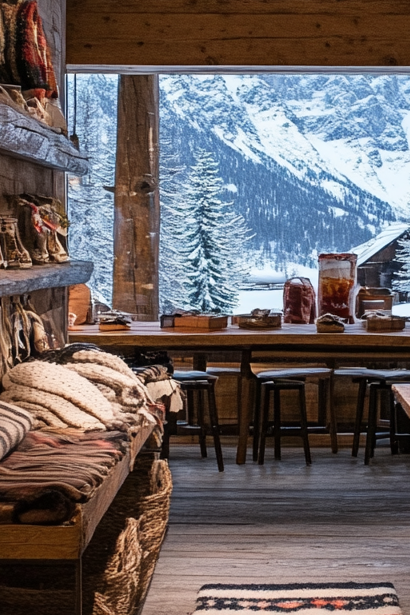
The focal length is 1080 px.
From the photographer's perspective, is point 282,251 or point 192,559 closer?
point 192,559

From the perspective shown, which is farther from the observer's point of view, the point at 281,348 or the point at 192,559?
the point at 281,348

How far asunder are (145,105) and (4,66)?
12.4 feet

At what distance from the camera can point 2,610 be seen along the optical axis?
352 cm

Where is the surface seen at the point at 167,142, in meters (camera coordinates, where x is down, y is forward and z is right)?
(-1.29, 8.49, -0.29)

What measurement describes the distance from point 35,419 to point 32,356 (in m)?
1.08

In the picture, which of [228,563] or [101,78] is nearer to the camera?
[228,563]

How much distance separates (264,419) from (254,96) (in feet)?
9.58

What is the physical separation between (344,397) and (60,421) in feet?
14.6

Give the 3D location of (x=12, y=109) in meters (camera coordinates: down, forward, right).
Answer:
(-0.71, 3.95, -0.69)

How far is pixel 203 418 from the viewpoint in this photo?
733 centimetres

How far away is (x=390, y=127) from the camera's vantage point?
8740 mm

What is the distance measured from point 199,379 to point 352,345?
1038 millimetres

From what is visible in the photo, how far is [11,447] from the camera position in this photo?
3.42 meters

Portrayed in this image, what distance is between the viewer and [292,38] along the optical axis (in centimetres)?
723

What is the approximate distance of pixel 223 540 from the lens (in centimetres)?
534

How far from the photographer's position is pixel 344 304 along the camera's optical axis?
772 cm

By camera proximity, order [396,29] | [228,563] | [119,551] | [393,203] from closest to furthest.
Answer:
[119,551] < [228,563] < [396,29] < [393,203]

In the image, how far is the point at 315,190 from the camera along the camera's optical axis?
29.1ft

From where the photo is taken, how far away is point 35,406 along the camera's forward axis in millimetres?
3964

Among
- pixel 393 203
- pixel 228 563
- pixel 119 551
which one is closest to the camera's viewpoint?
pixel 119 551

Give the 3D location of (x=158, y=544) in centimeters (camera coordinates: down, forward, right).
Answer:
(102, 472, -20)

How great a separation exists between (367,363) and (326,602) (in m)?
3.62
